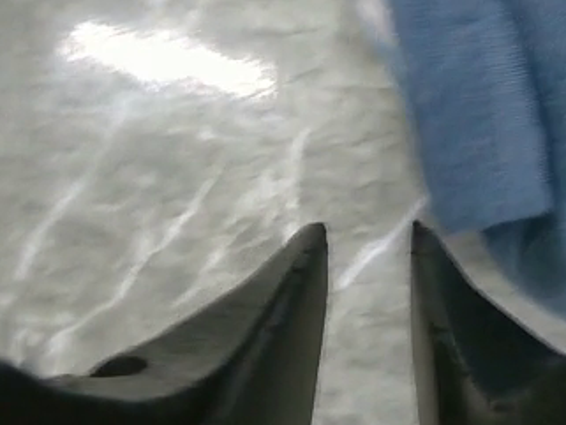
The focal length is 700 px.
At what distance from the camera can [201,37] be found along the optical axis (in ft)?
0.612

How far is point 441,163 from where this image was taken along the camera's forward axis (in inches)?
6.68

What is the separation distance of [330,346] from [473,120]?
0.089 metres

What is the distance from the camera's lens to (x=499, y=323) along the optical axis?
9.1cm

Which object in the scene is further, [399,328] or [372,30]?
[399,328]

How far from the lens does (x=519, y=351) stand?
81 mm

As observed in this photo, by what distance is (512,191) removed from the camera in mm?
165

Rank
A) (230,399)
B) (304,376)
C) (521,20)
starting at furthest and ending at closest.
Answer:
(521,20) > (304,376) > (230,399)

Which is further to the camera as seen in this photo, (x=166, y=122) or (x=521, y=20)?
(x=166, y=122)

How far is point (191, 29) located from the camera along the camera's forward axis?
0.186 meters

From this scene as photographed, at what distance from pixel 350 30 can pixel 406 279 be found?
75 millimetres

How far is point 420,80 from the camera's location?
16.5 cm

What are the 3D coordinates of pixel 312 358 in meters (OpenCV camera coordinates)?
(0.006, 0.027, 0.131)

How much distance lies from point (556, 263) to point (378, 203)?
2.04 inches

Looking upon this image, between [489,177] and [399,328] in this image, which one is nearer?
[489,177]

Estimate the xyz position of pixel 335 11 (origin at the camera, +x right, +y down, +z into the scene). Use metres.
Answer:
(0.014, -0.052, 0.177)

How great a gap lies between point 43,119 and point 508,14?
0.428 ft

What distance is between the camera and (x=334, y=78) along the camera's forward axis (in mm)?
184

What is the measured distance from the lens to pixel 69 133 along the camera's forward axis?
204 mm

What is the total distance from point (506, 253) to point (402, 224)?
3.1cm

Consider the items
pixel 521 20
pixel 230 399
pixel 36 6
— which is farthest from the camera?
pixel 36 6

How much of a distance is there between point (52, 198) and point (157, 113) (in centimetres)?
4.3

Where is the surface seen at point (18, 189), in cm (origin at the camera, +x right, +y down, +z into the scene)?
(-7.6, -0.7, 21.4)
